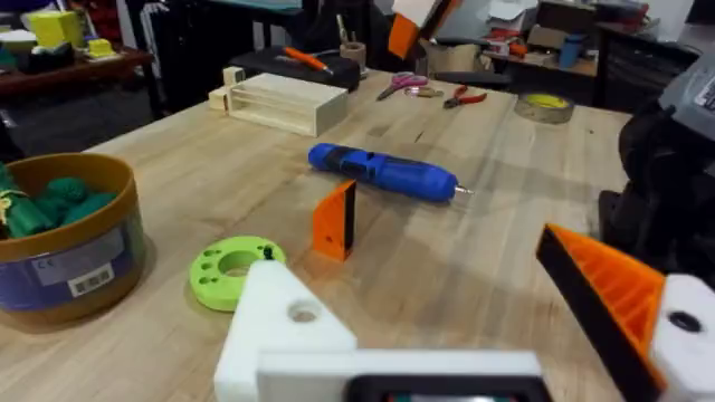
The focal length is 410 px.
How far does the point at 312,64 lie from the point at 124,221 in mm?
555

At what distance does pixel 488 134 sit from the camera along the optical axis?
0.713 meters

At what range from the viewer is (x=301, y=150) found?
633 mm

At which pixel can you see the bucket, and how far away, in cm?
[68, 241], 29.8 cm

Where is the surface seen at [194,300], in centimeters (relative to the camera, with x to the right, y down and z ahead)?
(-14.4, 8.7, 36.9)

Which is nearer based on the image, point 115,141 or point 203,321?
point 203,321

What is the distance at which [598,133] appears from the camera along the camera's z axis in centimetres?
73.9

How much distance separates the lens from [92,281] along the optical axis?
1.076ft

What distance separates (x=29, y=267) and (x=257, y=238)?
183mm

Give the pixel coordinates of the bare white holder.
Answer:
(284,324)

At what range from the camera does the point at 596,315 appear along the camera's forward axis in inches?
5.16

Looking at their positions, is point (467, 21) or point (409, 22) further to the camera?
point (467, 21)

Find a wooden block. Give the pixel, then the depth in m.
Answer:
(279,101), 0.691 m

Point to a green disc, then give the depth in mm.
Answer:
(232, 269), 400 mm

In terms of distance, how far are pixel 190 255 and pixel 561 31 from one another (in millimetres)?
2063

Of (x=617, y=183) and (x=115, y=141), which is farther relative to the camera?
(x=115, y=141)

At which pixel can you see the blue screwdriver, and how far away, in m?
[383, 173], 0.521 m

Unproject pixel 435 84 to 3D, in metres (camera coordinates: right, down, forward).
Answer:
(0.185, -0.277, 0.932)

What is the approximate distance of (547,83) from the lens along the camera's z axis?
6.213 feet

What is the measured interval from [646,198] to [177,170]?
557 mm

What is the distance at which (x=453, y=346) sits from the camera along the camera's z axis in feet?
1.117

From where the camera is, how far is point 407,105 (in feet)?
2.697
